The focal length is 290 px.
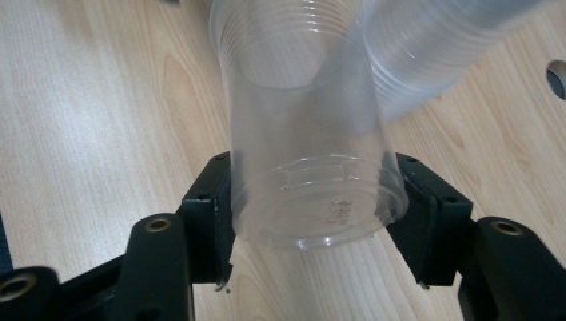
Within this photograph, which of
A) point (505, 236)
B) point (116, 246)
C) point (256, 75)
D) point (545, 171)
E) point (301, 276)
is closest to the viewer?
point (505, 236)

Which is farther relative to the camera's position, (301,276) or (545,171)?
(545,171)

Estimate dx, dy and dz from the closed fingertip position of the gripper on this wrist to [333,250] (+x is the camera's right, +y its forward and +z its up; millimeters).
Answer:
(30, 108, -60)

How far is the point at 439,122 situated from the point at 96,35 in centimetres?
29.4

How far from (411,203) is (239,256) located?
150 millimetres

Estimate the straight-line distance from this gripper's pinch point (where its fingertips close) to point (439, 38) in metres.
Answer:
0.090

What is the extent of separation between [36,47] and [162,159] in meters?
0.119

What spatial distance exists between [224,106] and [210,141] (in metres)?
0.030

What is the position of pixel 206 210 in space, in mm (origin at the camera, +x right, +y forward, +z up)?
(-19, 72, -12)

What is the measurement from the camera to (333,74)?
3.29 inches

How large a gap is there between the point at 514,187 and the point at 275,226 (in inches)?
11.28

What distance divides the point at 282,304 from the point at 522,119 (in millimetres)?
292

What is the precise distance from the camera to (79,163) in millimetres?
195

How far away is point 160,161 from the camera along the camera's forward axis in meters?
0.207

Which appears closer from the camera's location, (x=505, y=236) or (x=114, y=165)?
(x=505, y=236)

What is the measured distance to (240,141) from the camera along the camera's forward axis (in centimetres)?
8.4

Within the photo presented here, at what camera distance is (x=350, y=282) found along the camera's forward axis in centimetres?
21.8

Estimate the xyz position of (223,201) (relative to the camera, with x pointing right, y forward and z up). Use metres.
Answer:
(-0.016, 0.077, -0.011)

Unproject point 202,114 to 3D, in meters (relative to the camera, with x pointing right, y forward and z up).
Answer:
(-0.061, 0.220, 0.036)

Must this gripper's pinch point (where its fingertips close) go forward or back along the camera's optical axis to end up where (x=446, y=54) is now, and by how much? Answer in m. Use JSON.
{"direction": "forward", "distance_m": 0.022}

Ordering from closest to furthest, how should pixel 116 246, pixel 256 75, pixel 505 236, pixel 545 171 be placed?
pixel 505 236 → pixel 256 75 → pixel 116 246 → pixel 545 171

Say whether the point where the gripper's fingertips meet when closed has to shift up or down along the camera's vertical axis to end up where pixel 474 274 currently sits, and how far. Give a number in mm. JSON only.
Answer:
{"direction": "down", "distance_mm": 19}

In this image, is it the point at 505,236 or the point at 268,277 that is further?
the point at 268,277

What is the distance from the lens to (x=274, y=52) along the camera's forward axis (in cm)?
8.6

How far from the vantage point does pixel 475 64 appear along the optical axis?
290 millimetres

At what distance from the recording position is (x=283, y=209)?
7.7 centimetres

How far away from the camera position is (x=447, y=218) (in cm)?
7.1
